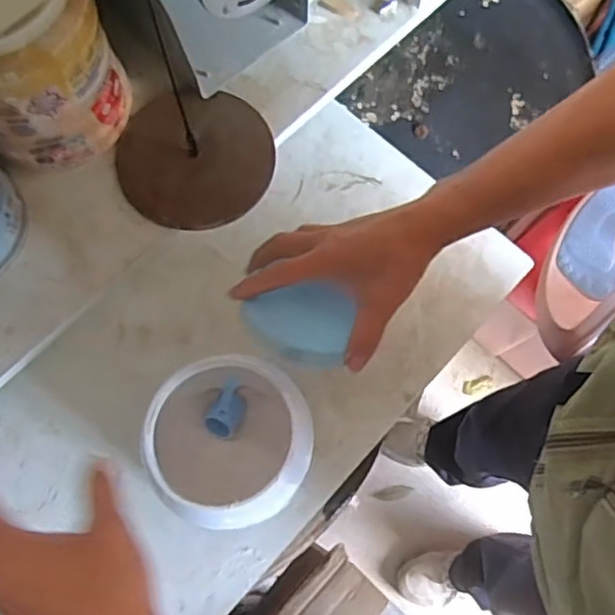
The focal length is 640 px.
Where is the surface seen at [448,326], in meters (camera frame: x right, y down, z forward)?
(0.148, 0.020, 0.669)

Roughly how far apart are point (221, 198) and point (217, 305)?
5.65 inches

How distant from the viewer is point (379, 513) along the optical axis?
4.331 ft

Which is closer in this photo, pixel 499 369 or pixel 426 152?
pixel 426 152

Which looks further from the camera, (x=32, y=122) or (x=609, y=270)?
(x=609, y=270)

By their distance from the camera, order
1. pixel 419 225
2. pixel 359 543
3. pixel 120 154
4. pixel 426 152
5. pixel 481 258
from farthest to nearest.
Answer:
pixel 359 543 > pixel 426 152 > pixel 481 258 > pixel 120 154 > pixel 419 225

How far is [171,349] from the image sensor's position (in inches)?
26.63

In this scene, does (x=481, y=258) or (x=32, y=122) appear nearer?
(x=32, y=122)

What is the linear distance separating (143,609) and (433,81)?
0.750 metres

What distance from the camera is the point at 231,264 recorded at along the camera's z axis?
0.710 metres

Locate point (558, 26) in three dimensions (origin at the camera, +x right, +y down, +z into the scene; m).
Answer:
(0.356, -0.399, 0.896)

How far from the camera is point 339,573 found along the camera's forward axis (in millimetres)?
687

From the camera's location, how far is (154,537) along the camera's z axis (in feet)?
1.999

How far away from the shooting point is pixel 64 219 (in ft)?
1.904

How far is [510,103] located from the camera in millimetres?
876

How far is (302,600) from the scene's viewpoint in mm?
682

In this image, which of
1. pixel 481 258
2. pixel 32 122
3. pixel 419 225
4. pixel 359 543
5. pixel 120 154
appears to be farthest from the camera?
pixel 359 543

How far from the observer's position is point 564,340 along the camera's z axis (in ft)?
2.862

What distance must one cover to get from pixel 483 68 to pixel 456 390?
0.745 meters

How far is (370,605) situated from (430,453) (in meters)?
0.578

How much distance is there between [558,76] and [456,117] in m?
0.173

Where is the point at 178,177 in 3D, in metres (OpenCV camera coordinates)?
(-0.122, -0.123, 0.606)

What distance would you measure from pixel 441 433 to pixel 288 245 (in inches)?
32.22
